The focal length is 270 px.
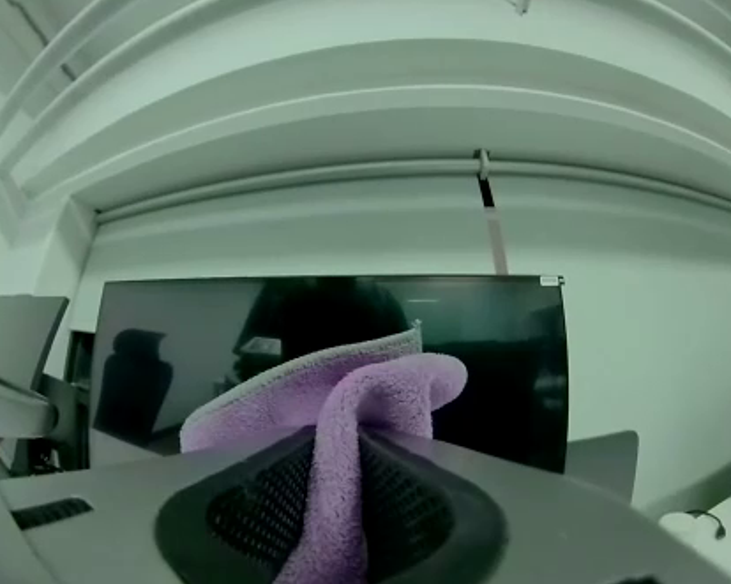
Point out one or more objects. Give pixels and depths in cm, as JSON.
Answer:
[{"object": "monitor", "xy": [498, 360], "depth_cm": 26.5}, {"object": "cloth", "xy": [336, 424], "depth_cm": 9.6}]

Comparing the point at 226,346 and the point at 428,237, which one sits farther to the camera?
the point at 428,237

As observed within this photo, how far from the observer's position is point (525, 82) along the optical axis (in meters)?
0.703

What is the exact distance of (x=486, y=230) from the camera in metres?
0.772

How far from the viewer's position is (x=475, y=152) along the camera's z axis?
2.657 feet

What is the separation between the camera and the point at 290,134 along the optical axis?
0.750 meters

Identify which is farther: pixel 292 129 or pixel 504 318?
pixel 292 129

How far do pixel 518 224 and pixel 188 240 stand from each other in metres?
1.148

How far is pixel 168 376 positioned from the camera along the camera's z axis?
280 mm

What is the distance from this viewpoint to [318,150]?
81.9 centimetres

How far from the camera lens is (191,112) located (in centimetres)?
80.3

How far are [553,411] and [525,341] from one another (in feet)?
0.274

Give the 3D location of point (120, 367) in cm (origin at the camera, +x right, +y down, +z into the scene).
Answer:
(-34.7, 11.0, 28.7)

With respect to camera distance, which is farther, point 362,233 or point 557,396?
point 362,233

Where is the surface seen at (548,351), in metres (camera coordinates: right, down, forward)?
(0.199, 0.064, 0.262)

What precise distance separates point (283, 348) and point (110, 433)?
0.313 metres

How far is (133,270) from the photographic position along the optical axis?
0.875m

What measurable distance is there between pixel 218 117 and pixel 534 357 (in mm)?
1208
